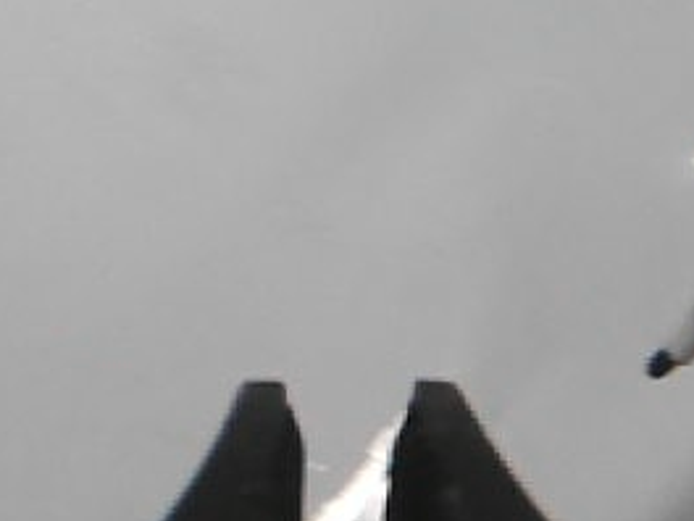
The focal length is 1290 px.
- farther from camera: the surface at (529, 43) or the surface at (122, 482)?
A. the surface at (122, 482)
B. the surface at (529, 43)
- B
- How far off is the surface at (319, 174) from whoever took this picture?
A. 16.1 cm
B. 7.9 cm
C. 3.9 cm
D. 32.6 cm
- D
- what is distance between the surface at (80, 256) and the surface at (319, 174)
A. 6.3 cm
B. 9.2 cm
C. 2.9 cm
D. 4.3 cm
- A
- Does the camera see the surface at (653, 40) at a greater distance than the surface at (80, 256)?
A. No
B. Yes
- B
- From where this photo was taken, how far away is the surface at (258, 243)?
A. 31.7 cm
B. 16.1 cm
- A
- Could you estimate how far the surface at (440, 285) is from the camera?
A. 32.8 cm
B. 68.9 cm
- A
